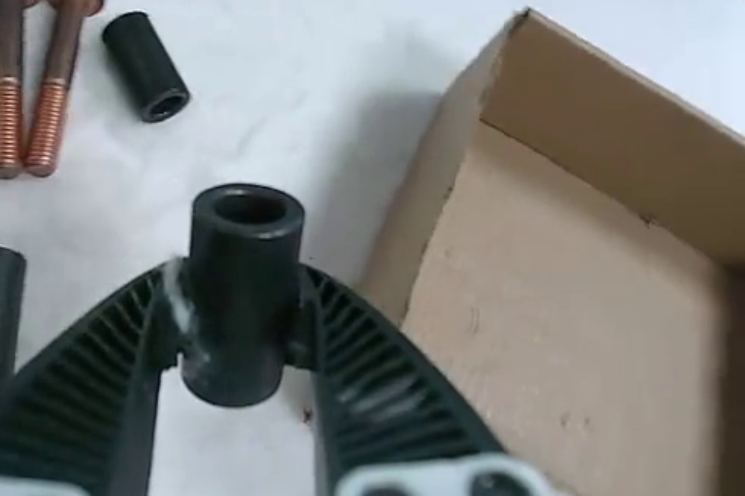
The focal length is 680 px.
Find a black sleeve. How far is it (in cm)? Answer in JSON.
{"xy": [243, 278], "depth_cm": 11.8}
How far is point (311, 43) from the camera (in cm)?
28.5
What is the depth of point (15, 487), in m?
0.077
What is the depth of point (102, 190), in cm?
22.1
